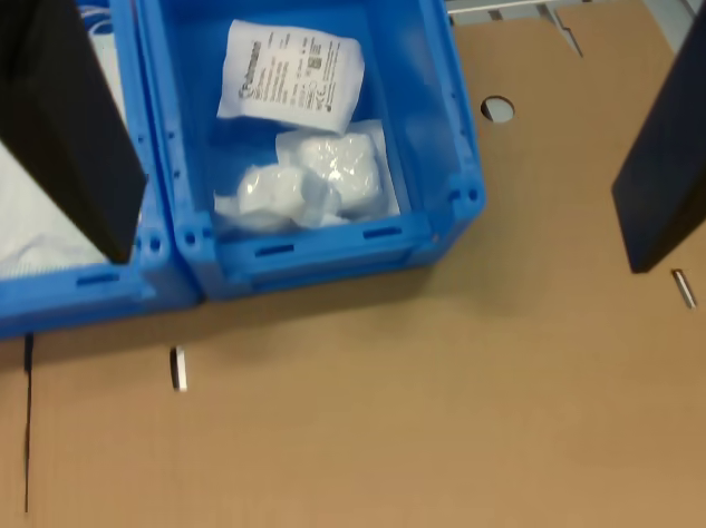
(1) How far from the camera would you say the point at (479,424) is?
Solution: 38.8cm
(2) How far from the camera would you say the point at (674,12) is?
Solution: 55.4cm
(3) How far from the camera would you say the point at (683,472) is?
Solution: 38.1cm
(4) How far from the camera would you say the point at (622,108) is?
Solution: 50.2cm
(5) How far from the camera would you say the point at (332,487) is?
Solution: 36.9cm
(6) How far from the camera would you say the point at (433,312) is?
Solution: 41.9cm
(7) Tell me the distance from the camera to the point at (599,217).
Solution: 45.7cm
